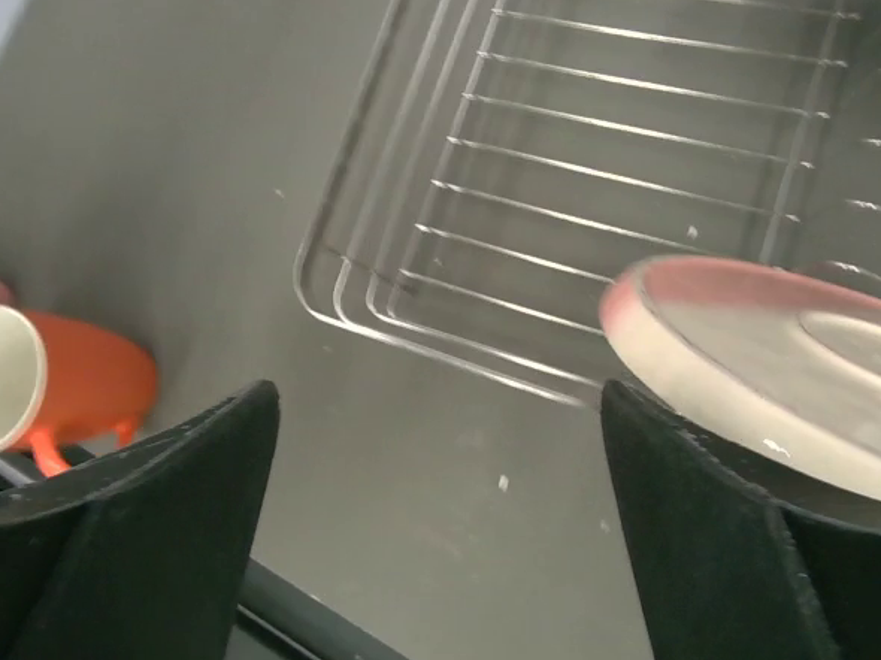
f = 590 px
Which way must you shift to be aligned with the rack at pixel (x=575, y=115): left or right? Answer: right
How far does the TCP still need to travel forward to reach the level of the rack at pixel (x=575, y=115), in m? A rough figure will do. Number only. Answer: 0.26
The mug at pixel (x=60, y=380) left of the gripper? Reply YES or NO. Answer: YES
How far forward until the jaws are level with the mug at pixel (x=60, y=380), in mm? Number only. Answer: 101
